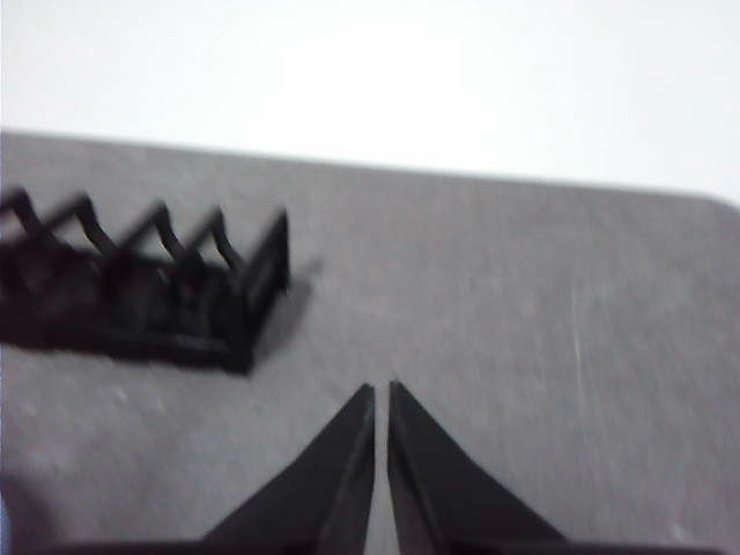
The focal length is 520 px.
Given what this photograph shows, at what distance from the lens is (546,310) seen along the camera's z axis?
458 millimetres

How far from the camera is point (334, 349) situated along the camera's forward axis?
39.3cm

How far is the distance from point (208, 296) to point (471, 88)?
0.44 meters

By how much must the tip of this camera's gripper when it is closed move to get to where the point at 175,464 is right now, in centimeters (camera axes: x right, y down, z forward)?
(-11.8, 7.9, 17.7)

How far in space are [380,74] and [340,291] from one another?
1.115 ft

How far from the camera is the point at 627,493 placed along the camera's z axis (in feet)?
1.01

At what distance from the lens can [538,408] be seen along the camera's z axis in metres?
0.36

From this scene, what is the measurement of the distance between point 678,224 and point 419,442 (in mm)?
647

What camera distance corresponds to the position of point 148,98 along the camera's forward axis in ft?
2.31

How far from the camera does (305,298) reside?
0.45 meters

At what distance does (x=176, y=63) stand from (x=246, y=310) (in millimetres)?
478

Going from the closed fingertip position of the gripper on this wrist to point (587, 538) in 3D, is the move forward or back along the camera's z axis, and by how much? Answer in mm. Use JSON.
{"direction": "forward", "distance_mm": 158}

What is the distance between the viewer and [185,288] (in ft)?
1.21

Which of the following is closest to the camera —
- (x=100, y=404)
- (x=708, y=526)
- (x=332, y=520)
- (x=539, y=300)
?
(x=332, y=520)

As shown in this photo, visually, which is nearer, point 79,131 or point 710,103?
point 710,103

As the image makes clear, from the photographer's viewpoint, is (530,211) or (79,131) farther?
(79,131)

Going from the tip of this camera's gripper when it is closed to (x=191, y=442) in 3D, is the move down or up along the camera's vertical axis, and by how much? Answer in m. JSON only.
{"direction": "down", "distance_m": 0.070}

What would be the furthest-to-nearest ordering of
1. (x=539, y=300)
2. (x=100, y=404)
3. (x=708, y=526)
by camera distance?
(x=539, y=300) > (x=100, y=404) > (x=708, y=526)

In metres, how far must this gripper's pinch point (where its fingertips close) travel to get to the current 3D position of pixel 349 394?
0.24

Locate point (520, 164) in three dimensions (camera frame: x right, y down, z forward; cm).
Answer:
(19.1, -15.0, 70.6)

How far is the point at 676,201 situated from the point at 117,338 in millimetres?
675

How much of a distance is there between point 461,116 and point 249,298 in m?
0.45

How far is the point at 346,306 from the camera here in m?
0.44

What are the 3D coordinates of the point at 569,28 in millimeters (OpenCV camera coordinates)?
(224, -291, 616)

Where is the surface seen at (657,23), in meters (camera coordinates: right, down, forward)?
(0.322, -0.292, 0.605)

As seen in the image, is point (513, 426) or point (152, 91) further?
point (152, 91)

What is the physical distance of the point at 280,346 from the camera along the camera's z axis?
0.39 metres
